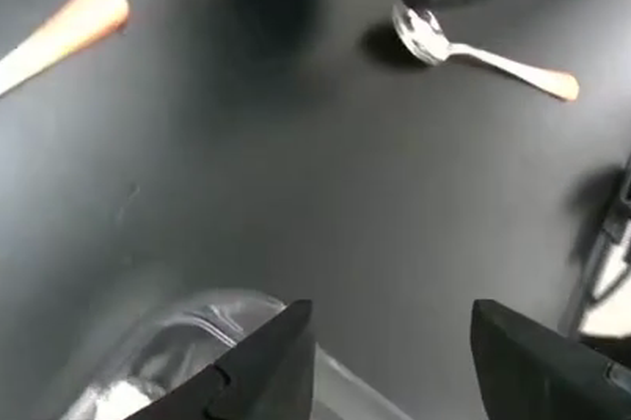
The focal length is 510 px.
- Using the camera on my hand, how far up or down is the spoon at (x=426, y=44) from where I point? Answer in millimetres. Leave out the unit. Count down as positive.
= -59
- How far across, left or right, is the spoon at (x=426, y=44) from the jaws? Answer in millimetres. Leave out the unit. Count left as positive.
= -37
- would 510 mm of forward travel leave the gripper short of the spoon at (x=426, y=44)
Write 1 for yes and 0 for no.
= 0
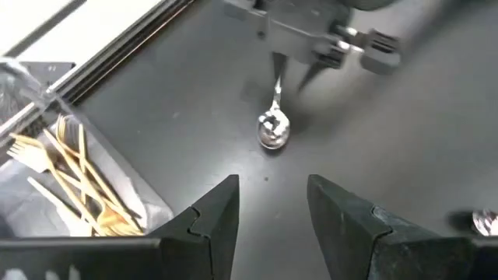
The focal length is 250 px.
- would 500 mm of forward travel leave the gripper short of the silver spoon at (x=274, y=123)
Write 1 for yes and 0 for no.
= 0
